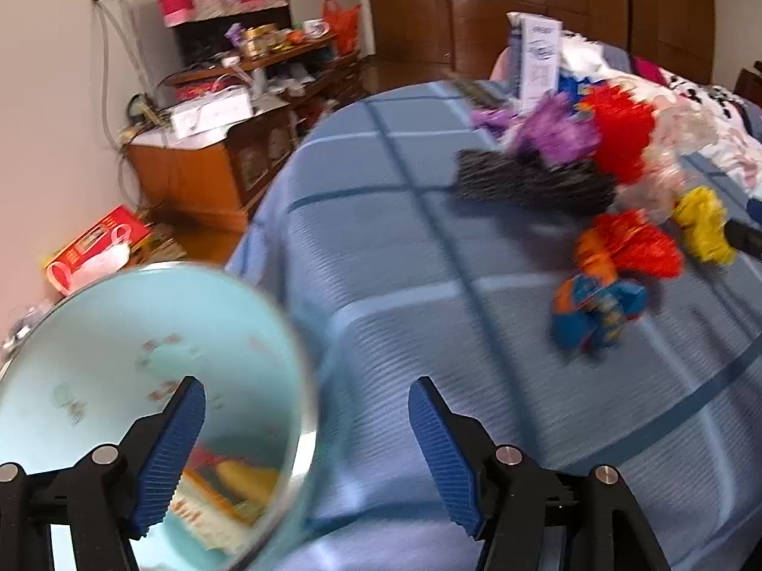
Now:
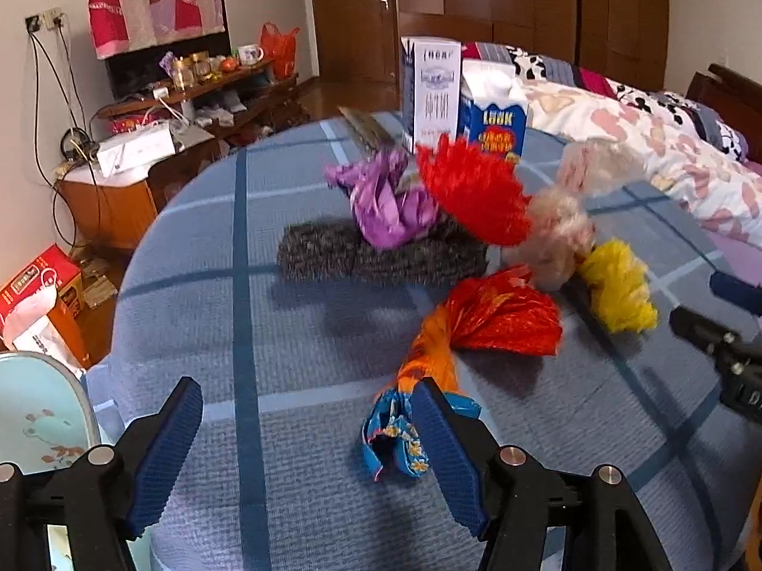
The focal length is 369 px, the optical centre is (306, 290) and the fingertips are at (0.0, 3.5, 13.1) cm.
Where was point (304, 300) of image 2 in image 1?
[478, 213]
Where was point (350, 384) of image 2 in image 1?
[541, 274]
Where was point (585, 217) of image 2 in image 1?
[680, 167]
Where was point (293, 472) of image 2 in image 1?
[520, 336]
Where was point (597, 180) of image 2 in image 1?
[684, 141]
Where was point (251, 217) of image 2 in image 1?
[400, 150]
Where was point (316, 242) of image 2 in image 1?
[491, 162]
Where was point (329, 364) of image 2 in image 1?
[519, 259]
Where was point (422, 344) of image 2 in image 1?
[590, 249]
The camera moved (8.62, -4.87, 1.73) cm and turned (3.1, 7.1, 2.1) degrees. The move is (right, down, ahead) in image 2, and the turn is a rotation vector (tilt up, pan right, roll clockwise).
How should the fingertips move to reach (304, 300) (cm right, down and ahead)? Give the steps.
Same point in image 1: (478, 213)
Lens distortion: too large to triangulate
Depth by eye: about 22.1 cm
Right of the camera = (x - centre x) * depth / focal length = (304 - 306) * 22.1 / 369 = -0.1 cm
Down from the camera = (y - centre y) * depth / focal length = (300 - 290) * 22.1 / 369 = 0.6 cm
Offset = (right, down, depth) - fingertips = (-0.1, 0.6, 22.1) - (0.0, 3.5, 13.1) = (-0.1, -2.9, 9.0) cm
Between the fingers? no
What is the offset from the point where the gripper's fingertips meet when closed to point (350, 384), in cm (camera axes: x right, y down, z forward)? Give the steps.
Same point in image 1: (541, 274)
Lens distortion: too large to triangulate
Depth by eye: about 17.3 cm
Right of the camera = (x - centre x) * depth / focal length = (350 - 306) * 17.3 / 369 = 2.1 cm
Down from the camera = (y - centre y) * depth / focal length = (384 - 290) * 17.3 / 369 = 4.4 cm
Offset = (right, down, depth) - fingertips = (2.1, 4.4, 17.3) - (0.0, 3.5, 13.1) = (2.1, 0.9, 4.2) cm
Between the fingers? no
